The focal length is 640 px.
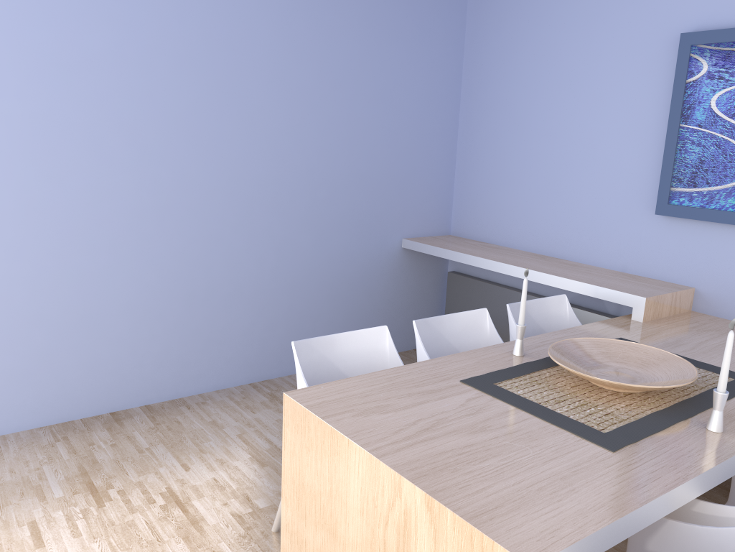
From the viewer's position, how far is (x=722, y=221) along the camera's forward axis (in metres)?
3.08

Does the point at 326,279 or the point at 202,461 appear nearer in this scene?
the point at 202,461

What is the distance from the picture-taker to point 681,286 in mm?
3305

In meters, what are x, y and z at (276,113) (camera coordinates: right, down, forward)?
(-0.53, -0.94, 3.69)

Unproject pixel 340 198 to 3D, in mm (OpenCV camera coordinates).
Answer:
(-172, -493, 4069)

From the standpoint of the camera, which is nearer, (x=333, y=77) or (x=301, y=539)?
(x=301, y=539)

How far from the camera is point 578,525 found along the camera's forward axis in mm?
1396

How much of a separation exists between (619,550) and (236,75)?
2940mm

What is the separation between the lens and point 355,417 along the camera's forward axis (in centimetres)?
188

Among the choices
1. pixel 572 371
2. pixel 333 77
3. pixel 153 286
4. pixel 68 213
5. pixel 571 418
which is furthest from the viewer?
pixel 333 77

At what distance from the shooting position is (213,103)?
345 cm

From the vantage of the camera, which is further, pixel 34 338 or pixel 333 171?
pixel 333 171

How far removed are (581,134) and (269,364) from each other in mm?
2345

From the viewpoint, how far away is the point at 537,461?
5.47 ft

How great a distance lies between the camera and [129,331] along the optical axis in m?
3.43

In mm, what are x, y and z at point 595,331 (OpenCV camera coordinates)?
(1024, 250, 2859)

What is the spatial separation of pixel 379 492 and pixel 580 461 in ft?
1.76

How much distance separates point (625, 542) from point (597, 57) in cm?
255

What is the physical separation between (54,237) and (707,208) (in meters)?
3.21

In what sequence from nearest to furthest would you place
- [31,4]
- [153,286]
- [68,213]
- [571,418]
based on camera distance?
1. [571,418]
2. [31,4]
3. [68,213]
4. [153,286]

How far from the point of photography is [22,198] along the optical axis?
3.00 meters

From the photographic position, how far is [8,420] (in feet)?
10.4

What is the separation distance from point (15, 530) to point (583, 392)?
7.12 feet
